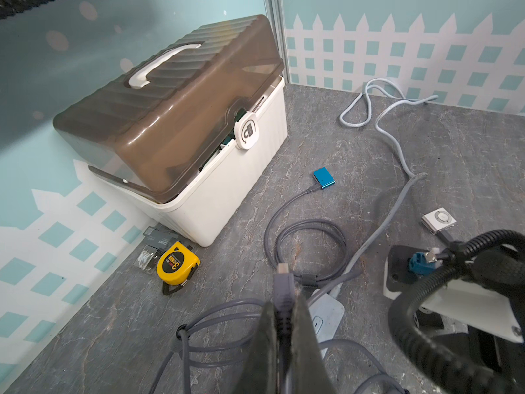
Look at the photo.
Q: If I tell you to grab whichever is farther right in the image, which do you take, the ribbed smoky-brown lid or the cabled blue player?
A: the cabled blue player
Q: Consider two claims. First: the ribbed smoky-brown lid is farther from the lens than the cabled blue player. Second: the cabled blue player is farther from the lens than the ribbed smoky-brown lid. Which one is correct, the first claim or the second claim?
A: the second claim
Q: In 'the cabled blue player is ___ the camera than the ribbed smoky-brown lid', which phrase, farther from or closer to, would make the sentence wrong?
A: closer to
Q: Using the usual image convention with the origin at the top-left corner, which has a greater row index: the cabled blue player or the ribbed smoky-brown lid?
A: the cabled blue player
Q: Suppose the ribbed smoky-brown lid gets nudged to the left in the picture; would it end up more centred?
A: no
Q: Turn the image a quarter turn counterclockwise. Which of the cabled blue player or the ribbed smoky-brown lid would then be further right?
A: the cabled blue player
